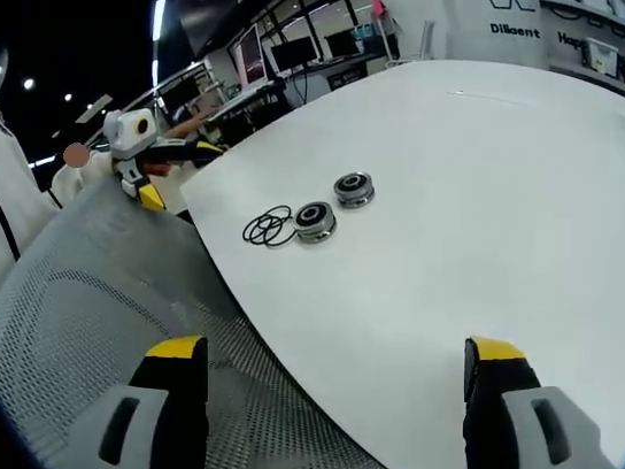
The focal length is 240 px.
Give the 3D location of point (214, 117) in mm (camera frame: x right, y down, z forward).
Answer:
(-341, -394, 717)

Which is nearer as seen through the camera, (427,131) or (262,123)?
(427,131)

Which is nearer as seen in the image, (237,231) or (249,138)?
(237,231)

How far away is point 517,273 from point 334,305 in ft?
0.453

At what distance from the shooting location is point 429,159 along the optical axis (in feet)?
0.849

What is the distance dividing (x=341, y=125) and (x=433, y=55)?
6.172 feet

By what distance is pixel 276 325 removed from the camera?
0.179 m

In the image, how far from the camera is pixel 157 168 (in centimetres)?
33.8

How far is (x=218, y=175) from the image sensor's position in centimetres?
50.3

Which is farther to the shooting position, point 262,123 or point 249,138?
point 262,123

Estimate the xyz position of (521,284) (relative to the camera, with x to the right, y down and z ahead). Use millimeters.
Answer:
(141, 36, 119)

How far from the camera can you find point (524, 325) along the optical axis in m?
0.100

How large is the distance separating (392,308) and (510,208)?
142mm

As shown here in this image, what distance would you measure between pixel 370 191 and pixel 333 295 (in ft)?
0.385

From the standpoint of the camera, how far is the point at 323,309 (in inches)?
6.86

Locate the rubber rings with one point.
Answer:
(269,228)

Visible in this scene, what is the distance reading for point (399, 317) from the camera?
14.6 cm

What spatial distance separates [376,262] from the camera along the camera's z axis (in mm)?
186
